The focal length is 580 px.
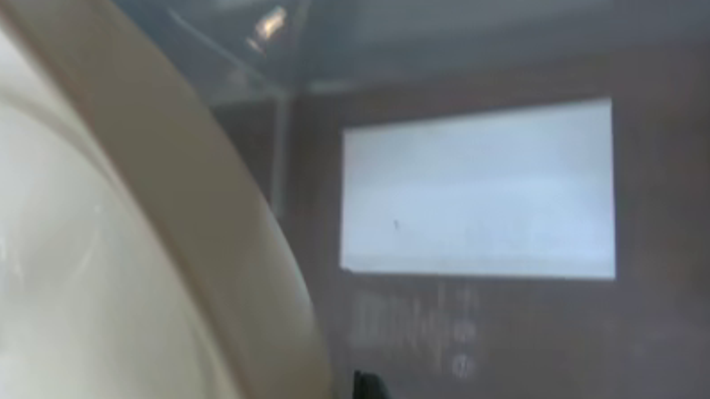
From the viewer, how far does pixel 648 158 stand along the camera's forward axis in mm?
232

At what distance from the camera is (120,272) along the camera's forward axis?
0.121m

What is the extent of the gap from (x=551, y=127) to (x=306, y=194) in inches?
4.93

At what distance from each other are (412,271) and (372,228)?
0.095 feet

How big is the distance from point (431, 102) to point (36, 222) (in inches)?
7.67

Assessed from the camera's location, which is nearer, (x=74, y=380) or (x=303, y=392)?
(x=303, y=392)

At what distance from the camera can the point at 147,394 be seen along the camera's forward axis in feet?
0.443

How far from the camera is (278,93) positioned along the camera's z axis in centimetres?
32.4

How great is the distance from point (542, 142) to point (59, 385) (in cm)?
20.2

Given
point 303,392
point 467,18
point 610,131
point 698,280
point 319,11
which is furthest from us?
point 319,11

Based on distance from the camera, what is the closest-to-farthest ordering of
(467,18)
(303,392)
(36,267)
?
(303,392) → (36,267) → (467,18)

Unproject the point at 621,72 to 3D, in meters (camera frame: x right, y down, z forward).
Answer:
(0.107, -0.051, 0.240)

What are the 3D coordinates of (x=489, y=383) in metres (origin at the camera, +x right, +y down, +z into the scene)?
(0.056, 0.078, 0.249)

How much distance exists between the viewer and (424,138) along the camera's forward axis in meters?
0.277

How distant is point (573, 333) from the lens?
23.6cm

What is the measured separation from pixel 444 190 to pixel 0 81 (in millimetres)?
194

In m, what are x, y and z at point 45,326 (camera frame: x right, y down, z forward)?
(-0.074, 0.030, 0.134)

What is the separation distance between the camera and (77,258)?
123mm

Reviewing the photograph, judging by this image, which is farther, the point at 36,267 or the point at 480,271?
the point at 480,271

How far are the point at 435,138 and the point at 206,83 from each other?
15.7cm

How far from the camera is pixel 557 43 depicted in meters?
0.254

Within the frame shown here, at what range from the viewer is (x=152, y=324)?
0.125m

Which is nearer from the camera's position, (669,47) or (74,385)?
(74,385)
